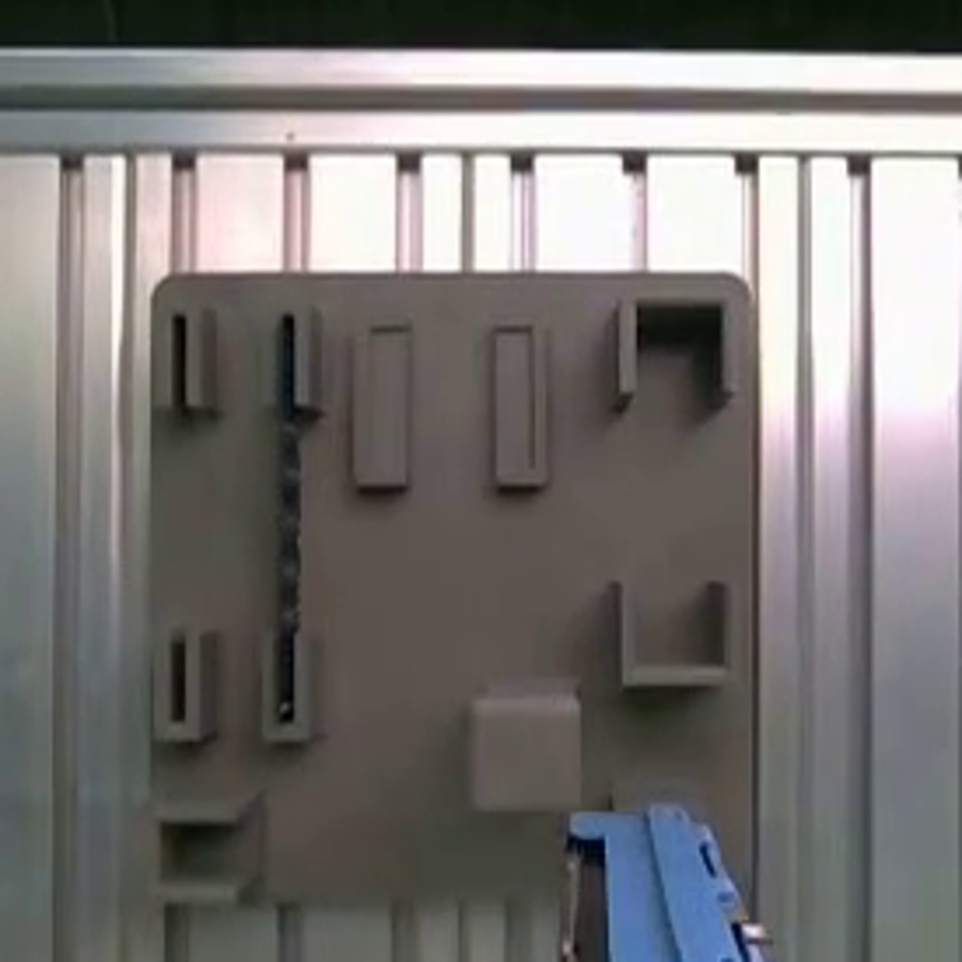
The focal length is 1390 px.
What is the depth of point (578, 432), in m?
0.468
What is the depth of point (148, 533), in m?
0.470
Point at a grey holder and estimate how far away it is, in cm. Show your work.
Location: (460, 498)
Edge pixels: (454, 278), (454, 897)
Span in the image = 897 − 278 = 619 px
True span ≈ 21.1 cm
Distance from the camera = focal length × true span ÷ span in the image = 1390 × 21.1 ÷ 619 = 47.4 cm
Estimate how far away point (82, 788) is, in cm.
47.7
